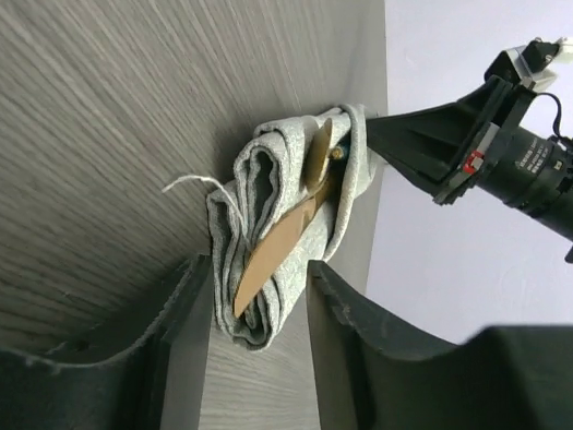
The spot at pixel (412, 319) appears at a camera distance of 0.766 meters.
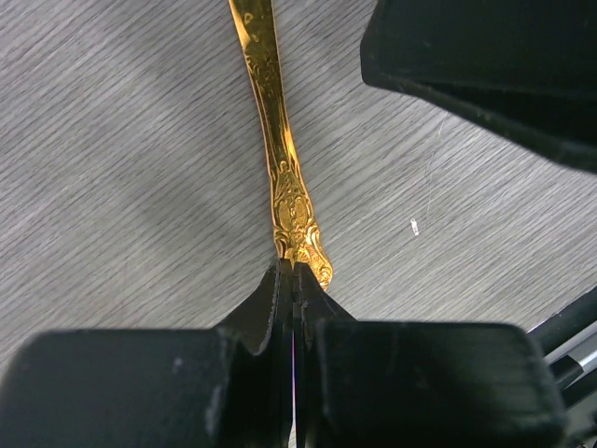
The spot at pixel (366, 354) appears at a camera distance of 0.033 meters.
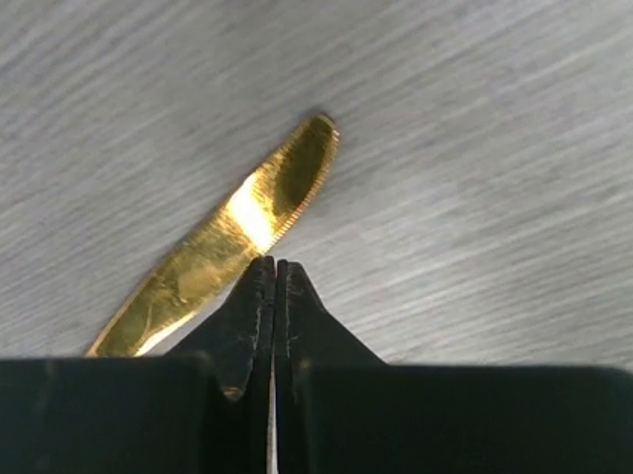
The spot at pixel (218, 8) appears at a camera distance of 0.128 meters.
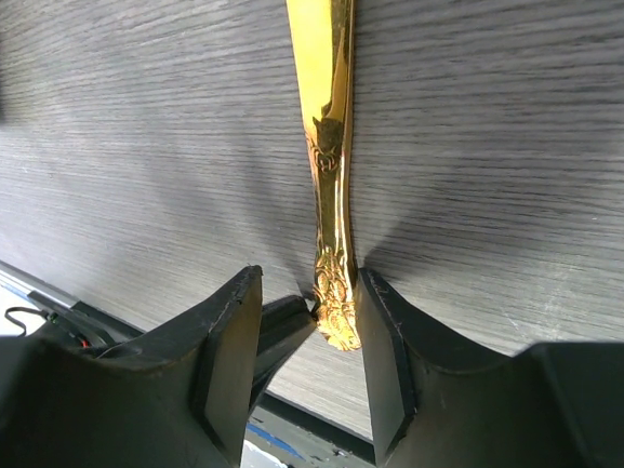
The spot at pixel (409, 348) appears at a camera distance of 0.076 meters.
